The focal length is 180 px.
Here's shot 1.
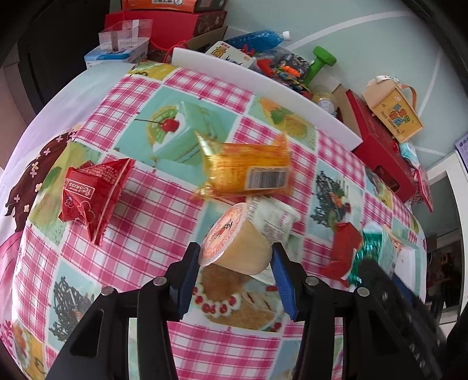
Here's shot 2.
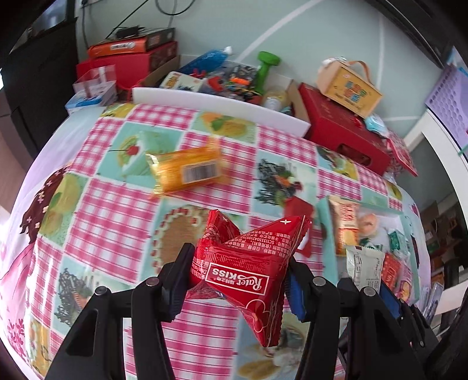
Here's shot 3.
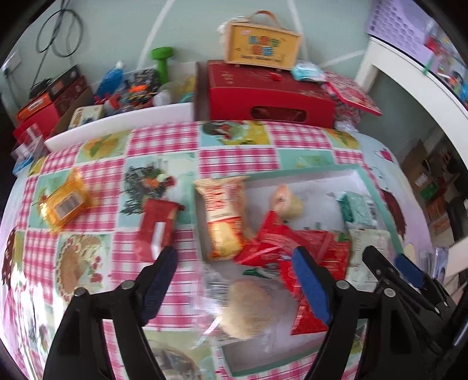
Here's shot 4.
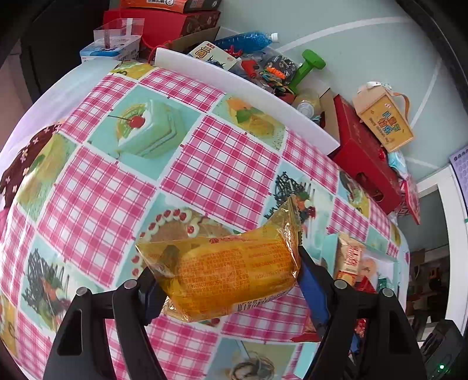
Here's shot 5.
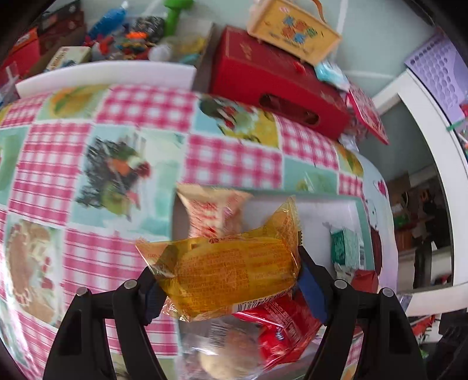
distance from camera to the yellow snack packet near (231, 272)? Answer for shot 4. 8.3 centimetres.
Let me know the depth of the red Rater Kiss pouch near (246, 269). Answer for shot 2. 7.5 centimetres.
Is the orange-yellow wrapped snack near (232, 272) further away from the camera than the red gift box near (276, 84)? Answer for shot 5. No.
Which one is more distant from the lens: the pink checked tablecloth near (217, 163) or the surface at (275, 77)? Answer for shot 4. The surface at (275, 77).
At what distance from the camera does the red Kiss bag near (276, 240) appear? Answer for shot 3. 14.3 centimetres.
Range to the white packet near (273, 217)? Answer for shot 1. 17.7 centimetres.
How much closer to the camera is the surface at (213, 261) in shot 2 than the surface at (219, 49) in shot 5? 24.1 centimetres.
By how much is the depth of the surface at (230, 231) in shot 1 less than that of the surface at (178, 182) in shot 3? 15.7 centimetres.
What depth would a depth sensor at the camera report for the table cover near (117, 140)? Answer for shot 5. 16.7 centimetres.
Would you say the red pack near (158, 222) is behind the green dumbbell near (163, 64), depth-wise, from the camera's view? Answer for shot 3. No.
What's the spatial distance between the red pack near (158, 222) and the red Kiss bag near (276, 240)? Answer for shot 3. 13.3 centimetres.
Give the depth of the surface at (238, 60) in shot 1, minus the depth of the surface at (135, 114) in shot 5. 15.6 centimetres.
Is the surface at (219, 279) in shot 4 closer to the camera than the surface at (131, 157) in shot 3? Yes.
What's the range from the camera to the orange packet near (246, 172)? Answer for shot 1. 15.9 centimetres.
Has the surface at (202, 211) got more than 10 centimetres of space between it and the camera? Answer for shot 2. Yes.
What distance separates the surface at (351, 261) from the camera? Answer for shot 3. 16.7 centimetres.
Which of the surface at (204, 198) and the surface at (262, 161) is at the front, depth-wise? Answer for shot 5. The surface at (204, 198).
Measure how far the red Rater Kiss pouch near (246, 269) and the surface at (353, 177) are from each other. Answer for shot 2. 37.0 centimetres.
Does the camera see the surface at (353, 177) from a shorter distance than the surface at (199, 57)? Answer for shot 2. Yes.
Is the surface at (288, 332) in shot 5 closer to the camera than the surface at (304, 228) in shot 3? Yes.
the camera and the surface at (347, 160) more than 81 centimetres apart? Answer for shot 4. No.
